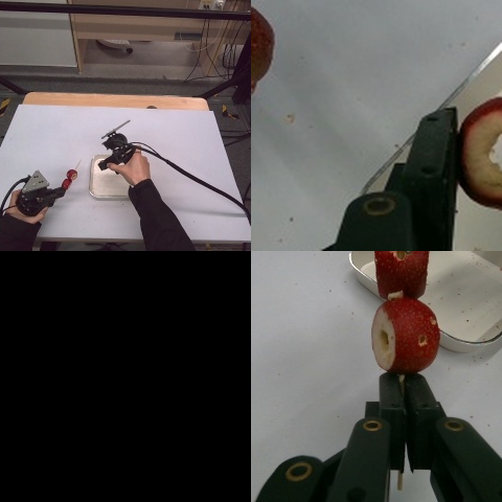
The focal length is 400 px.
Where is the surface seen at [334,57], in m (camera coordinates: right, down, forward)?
(-0.021, -0.036, 0.222)

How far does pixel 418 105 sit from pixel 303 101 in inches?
2.60

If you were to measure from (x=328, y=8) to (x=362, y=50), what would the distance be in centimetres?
3.5

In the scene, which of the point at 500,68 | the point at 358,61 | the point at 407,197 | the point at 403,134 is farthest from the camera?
the point at 358,61

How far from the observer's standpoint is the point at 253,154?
23.4 centimetres

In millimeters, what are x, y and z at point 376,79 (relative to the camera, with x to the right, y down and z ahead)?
(1, -23, 207)

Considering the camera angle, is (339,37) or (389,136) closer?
(389,136)

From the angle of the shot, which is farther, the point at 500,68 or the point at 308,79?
the point at 308,79

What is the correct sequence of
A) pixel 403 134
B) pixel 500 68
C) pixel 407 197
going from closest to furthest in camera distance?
pixel 407 197 → pixel 500 68 → pixel 403 134

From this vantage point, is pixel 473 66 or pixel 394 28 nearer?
pixel 473 66

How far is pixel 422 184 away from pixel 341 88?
14.8 centimetres

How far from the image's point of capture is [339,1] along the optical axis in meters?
0.228

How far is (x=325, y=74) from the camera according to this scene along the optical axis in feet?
0.729

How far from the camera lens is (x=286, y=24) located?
24.2cm

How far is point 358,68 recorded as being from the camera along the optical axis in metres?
0.213

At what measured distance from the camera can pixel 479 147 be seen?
9.1 centimetres

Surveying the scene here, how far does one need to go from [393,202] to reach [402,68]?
137mm

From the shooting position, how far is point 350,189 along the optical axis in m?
0.202

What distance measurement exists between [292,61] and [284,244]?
9.6cm

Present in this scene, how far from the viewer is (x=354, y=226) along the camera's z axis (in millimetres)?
66

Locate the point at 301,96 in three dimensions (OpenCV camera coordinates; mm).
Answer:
(-38, -16, 227)

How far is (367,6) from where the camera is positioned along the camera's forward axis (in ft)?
0.716
